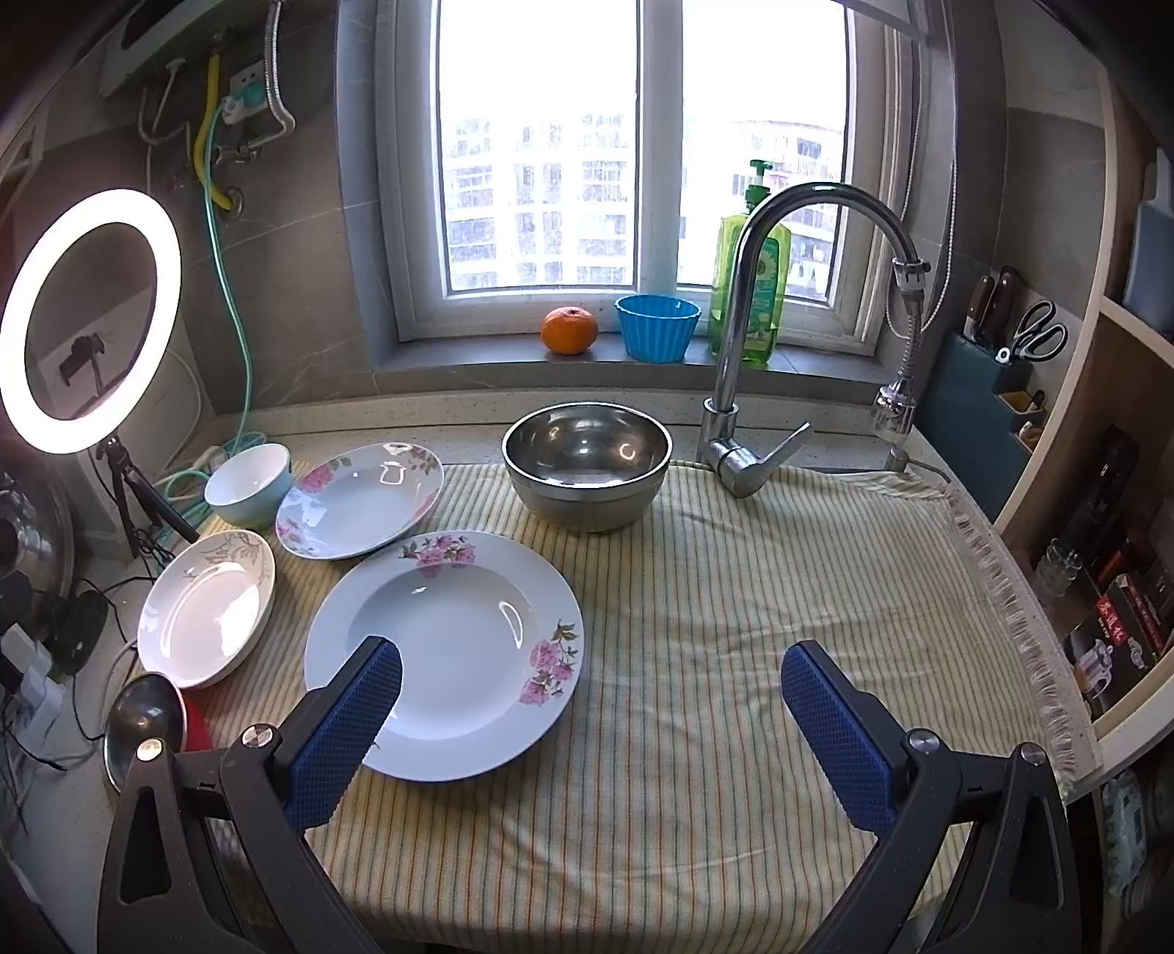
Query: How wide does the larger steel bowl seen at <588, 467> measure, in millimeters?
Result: About 139 millimeters.
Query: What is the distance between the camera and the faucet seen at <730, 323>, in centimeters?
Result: About 37.8 centimeters.
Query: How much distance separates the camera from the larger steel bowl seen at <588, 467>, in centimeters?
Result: About 42.5 centimeters.
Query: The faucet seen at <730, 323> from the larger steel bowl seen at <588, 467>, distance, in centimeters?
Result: About 19.1 centimeters.
